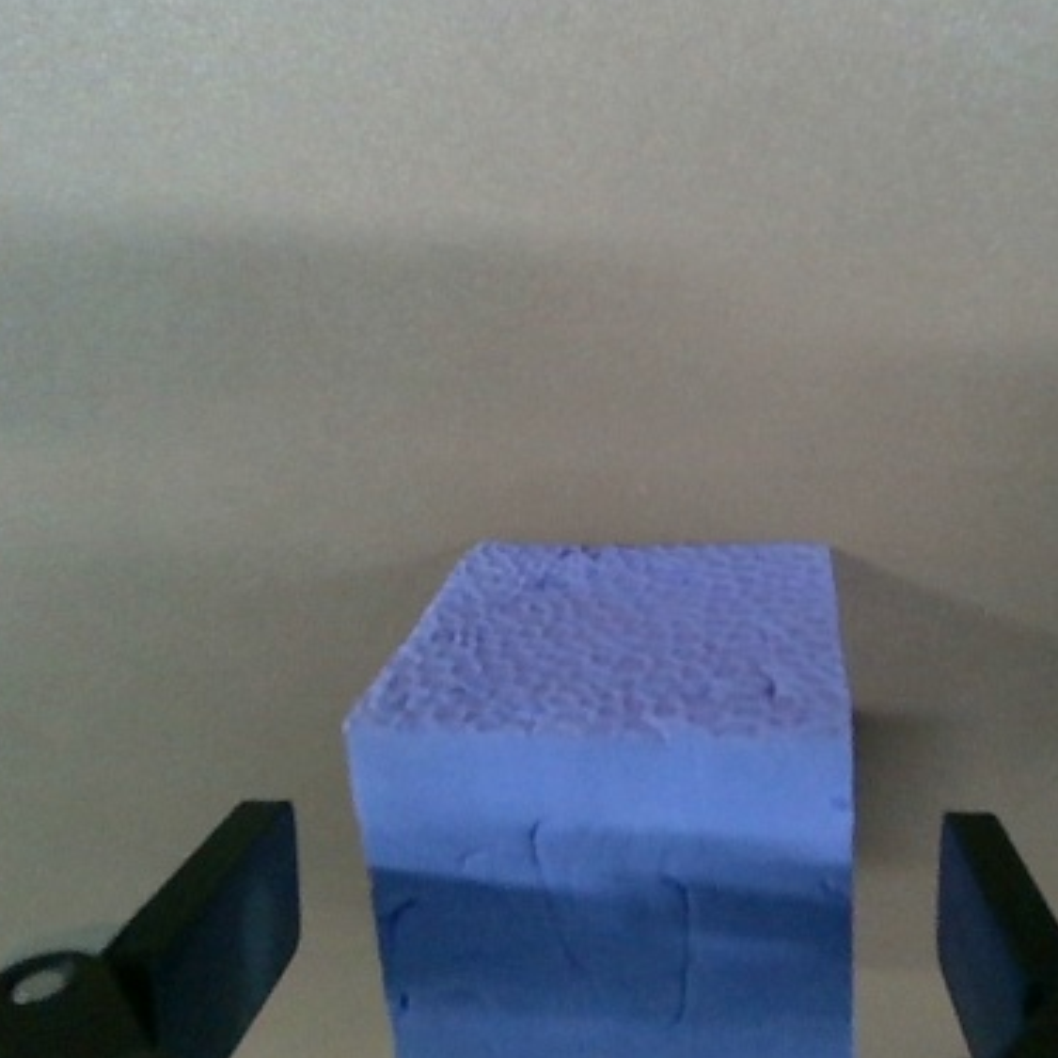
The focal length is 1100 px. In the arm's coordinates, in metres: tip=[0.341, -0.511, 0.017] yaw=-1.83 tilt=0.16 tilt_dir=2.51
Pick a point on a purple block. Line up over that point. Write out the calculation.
Purple block: pixel (607, 853)
Where the gripper would land: (620, 865)
Offset right in the picture ≈ 0.003 m
Offset up in the picture ≈ 0.027 m
Picture right, in the arm's axes = (cos(yaw), sin(yaw)) = (cos(-1.83), sin(-1.83)) = (-0.256, -0.967)
Picture up, in the arm's axes = (-sin(yaw), cos(yaw)) = (0.967, -0.256)
Move = offset right × picture right + offset up × picture up = 0.003 × (-0.256, -0.967) + 0.027 × (0.967, -0.256) = (0.025, -0.010) m
Target = tip + move = (0.341, -0.511) + (0.025, -0.010) = (0.366, -0.521) m
Distance to move = √(0.025² + (-0.010)²) = 0.027 m
Already lined up (within 0.02 m)? 0.027 ≥ 0.02, so no
